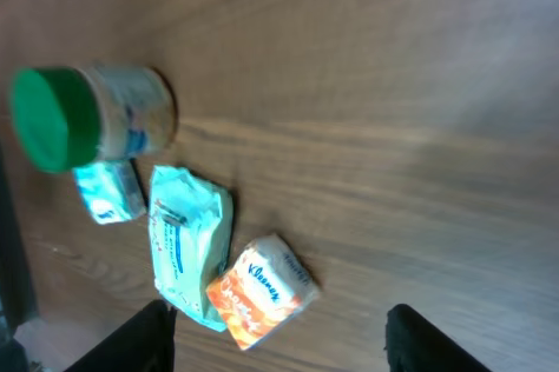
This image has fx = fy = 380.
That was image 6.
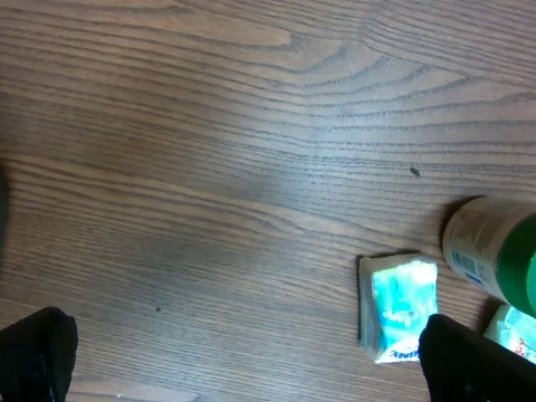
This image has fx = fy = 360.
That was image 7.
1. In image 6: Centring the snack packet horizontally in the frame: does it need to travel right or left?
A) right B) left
A
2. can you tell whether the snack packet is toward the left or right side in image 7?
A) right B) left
A
